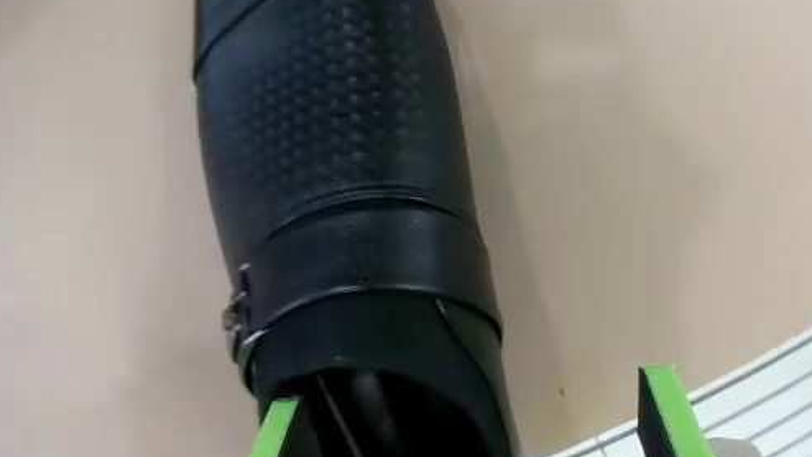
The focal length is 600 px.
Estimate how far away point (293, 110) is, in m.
0.16
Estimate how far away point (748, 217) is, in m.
0.23
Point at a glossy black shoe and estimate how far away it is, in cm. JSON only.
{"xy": [365, 314], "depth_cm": 13.5}
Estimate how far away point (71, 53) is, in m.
0.20
